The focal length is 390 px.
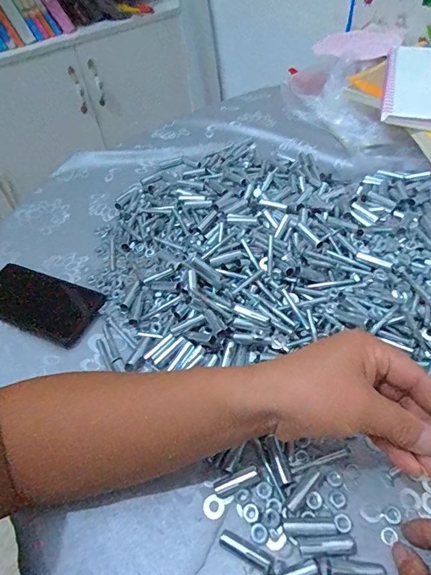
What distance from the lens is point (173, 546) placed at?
0.323 metres

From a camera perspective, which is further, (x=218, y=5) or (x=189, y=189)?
(x=218, y=5)

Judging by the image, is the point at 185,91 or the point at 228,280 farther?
the point at 185,91

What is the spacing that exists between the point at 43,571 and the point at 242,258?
12.99 inches

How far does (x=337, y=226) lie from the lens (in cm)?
48.3

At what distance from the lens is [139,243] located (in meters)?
0.520

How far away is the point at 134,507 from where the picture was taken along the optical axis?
0.340 metres

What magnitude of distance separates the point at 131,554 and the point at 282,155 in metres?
0.559

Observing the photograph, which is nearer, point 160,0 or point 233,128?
point 233,128

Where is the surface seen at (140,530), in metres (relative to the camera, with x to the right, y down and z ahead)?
(-0.061, 0.195, 0.332)

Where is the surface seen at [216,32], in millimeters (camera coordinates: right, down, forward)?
(3, -838, 1203)

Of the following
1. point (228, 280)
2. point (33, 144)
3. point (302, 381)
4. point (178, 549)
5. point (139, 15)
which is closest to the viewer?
point (302, 381)

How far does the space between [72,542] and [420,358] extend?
34.5 centimetres

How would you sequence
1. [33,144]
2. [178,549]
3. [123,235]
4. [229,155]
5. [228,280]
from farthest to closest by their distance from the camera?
[33,144] → [229,155] → [123,235] → [228,280] → [178,549]

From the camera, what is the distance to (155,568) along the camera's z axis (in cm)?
31.5

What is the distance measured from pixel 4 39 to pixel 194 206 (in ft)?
2.570

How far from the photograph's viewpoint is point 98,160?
2.157 feet

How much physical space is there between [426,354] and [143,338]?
11.36 inches

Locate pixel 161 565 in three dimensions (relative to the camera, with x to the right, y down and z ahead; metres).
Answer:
(-0.041, 0.211, 0.316)

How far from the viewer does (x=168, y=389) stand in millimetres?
292

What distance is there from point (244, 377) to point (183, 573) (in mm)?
160

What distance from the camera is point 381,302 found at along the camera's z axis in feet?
1.321

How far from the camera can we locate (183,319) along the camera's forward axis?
0.434 m
